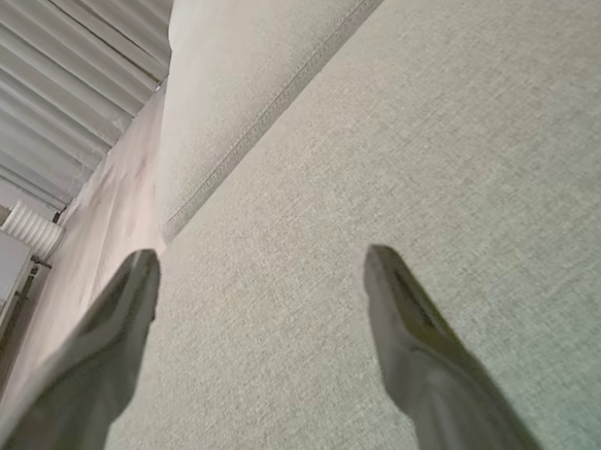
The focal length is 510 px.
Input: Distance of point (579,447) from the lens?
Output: 13.7 centimetres
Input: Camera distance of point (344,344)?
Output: 20.9 centimetres
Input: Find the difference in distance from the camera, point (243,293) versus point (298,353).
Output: 5.9 centimetres
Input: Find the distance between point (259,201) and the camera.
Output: 33.8 centimetres
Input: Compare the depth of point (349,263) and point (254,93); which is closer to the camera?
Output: point (349,263)
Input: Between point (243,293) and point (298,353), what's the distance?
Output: 6.9 centimetres
